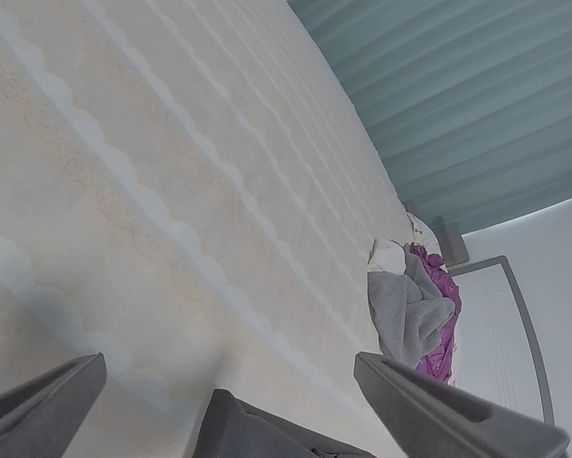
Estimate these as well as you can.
Figure out whether the spot at pixel (250, 209) or the spot at pixel (250, 125) is nearer the camera.
spot at pixel (250, 209)

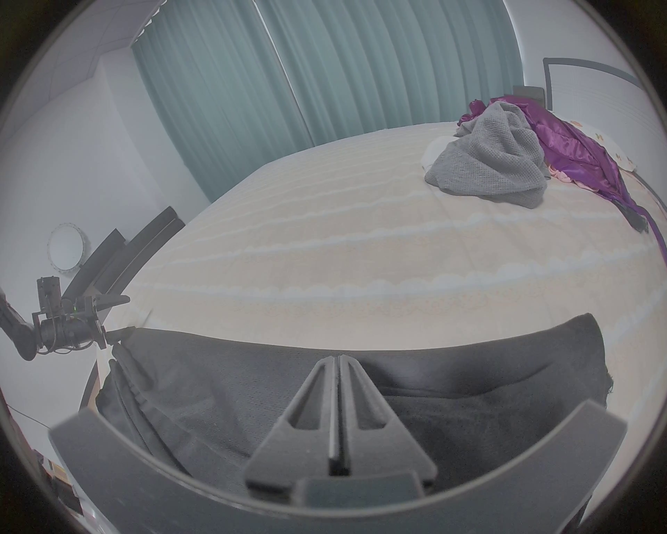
Figure out whether the spot at pixel (242, 358) or the spot at pixel (316, 218) is nearer the camera.
spot at pixel (242, 358)

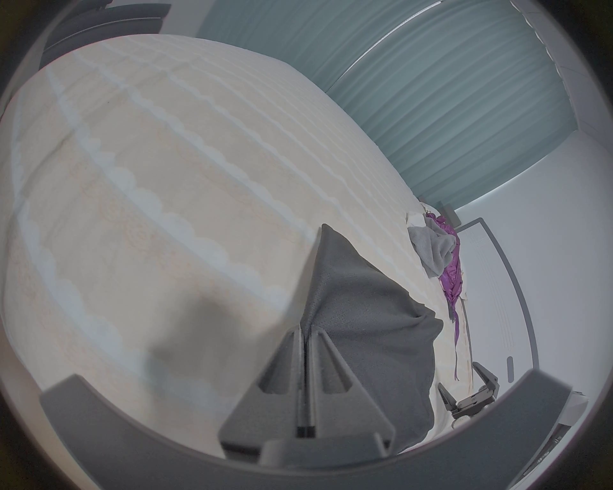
Figure out whether the spot at pixel (198, 156) or the spot at pixel (213, 108) is nearer the camera.
spot at pixel (198, 156)

